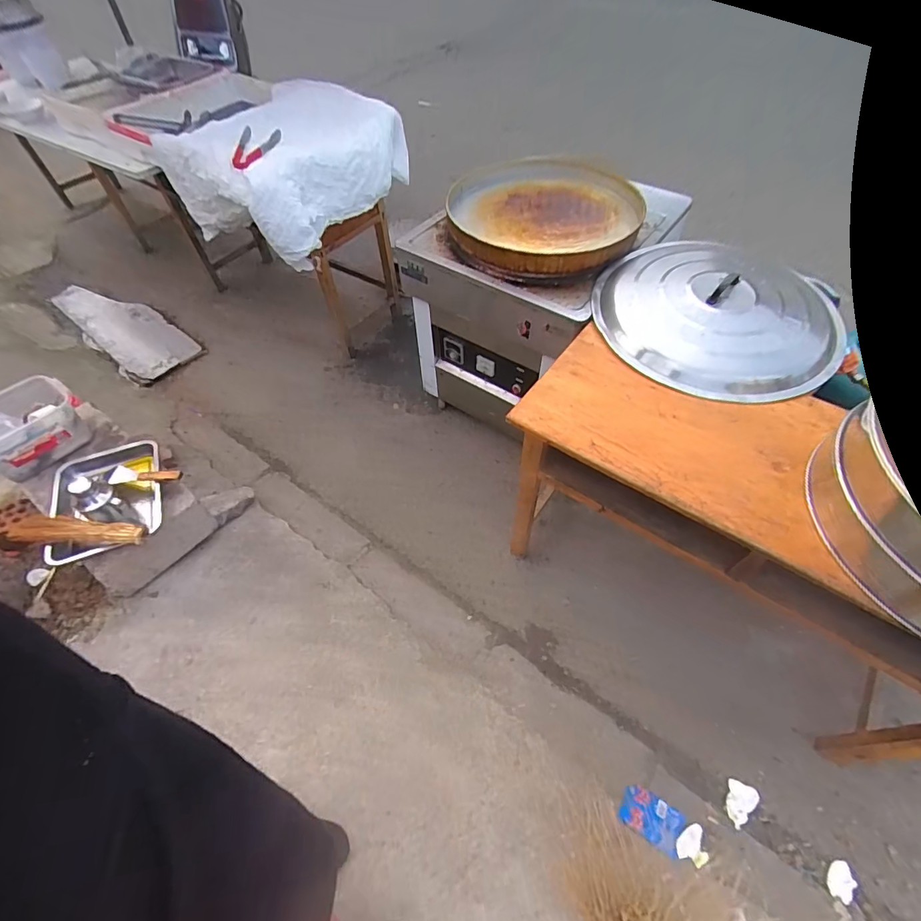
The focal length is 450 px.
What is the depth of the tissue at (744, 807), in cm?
107.0
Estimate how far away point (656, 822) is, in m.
1.034
